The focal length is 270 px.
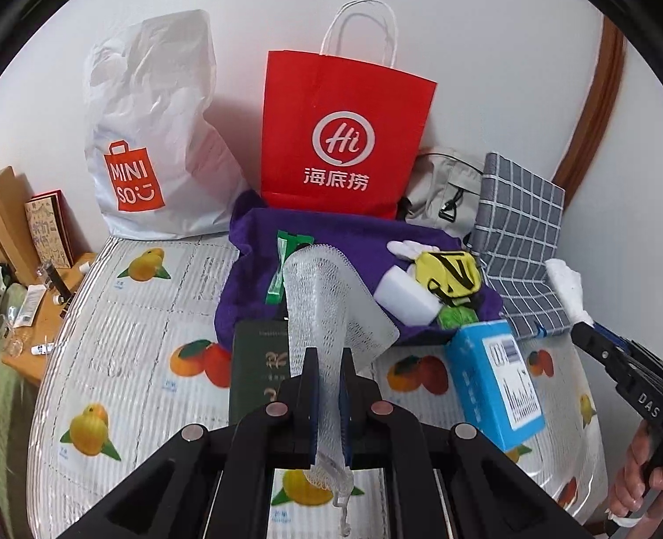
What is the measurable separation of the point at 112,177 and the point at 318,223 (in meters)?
0.316

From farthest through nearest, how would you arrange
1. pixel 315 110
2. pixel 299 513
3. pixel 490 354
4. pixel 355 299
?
1. pixel 315 110
2. pixel 490 354
3. pixel 299 513
4. pixel 355 299

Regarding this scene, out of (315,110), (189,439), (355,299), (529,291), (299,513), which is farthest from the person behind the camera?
(529,291)

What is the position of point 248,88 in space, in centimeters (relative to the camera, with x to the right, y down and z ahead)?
(-13.6, -30.7, 36.6)

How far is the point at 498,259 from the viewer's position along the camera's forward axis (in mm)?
414

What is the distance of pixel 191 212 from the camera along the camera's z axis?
13.03 inches

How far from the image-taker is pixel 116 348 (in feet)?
0.777

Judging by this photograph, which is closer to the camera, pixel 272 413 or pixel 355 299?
pixel 272 413

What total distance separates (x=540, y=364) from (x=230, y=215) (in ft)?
1.818

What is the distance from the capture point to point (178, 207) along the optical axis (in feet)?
1.020

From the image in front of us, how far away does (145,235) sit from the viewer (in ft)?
1.141

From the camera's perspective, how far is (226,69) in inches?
13.27

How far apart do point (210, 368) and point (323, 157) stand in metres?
0.311

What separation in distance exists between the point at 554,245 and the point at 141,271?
76.0 cm

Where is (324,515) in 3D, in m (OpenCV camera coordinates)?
(-0.005, 0.223, 0.171)

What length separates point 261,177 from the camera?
0.425 m

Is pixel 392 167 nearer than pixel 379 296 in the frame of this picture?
No

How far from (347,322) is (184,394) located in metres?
0.211

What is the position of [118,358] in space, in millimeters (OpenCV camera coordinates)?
(-247, 98, 230)

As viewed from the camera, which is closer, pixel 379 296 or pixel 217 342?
pixel 217 342

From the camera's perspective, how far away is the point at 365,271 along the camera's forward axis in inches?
15.49

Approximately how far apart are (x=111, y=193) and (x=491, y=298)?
56.5cm

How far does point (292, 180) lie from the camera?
0.394 meters
